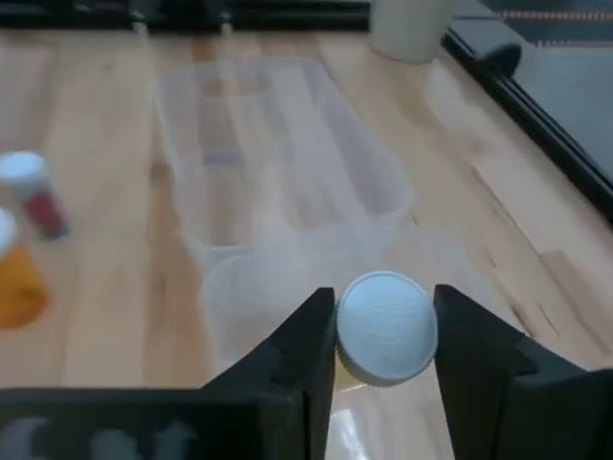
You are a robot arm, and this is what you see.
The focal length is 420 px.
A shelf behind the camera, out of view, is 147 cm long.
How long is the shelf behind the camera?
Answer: 147 cm
Point (x=27, y=367) and the white-capped bottle at (x=386, y=326): which is further from the camera?
Answer: Point (x=27, y=367)
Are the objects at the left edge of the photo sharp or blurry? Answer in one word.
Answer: Blurry
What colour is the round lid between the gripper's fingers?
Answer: The round lid is white.
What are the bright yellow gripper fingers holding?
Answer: The gripper fingers are black, not yellow, and they are holding an item with a round lid.
